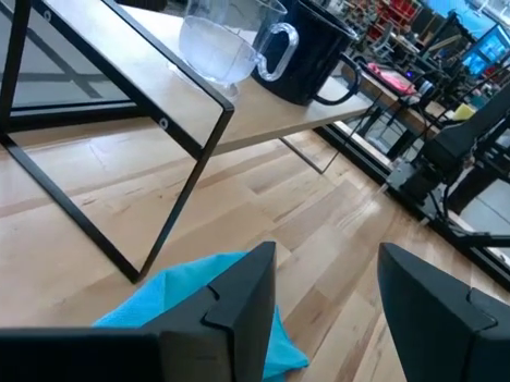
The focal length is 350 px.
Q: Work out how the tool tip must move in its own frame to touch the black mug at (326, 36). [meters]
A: 0.014 meters right, 0.088 meters up, 0.287 meters forward
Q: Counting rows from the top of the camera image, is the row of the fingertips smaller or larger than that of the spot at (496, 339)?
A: smaller
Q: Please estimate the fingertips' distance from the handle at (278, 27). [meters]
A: 0.227 meters
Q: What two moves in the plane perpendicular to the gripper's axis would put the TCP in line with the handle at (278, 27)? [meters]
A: 0.029 meters left, 0.088 meters up
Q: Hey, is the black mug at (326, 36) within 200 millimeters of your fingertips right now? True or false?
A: false
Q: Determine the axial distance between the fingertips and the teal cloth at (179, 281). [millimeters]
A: 152 millimeters
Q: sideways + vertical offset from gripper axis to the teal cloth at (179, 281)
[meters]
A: 0.111 meters left, 0.107 meters down
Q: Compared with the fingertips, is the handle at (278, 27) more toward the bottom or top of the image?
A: top
